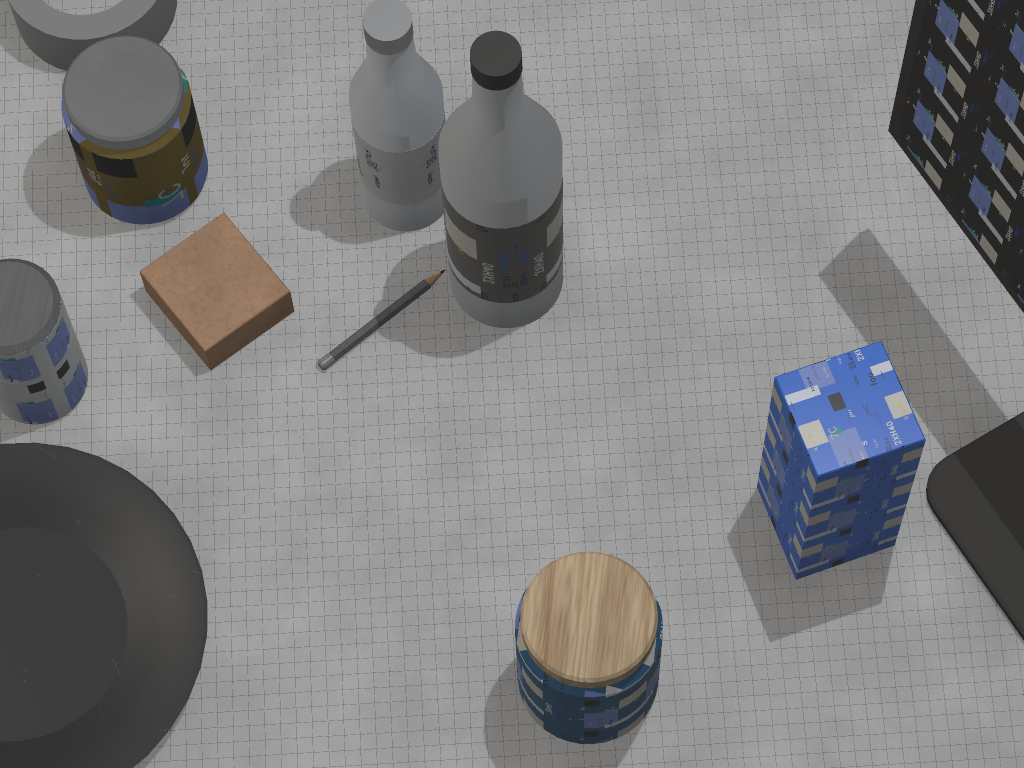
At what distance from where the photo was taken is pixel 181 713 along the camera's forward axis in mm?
1850

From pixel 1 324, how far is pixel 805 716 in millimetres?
558

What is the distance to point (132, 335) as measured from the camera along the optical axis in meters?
1.953

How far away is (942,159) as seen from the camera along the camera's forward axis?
1.794 meters

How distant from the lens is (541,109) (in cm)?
178.1

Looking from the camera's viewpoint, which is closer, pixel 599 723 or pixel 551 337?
pixel 599 723

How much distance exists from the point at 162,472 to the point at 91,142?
0.219 metres

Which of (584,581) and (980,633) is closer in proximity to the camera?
(584,581)

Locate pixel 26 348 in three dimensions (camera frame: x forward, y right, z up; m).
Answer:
(1.821, -0.301, 0.022)

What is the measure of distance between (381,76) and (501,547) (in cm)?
31.3

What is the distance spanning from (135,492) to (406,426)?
0.181 meters

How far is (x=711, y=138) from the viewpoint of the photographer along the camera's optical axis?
78.85 inches

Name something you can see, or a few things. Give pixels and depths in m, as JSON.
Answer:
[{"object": "box", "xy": [838, 459], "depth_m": 1.713}]

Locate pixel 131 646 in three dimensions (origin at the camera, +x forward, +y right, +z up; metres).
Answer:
(1.862, -0.241, -0.166)

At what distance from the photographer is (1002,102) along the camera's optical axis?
1.666 meters

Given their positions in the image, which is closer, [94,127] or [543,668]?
[543,668]

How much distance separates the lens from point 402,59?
5.902 feet

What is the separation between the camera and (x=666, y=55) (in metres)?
2.029
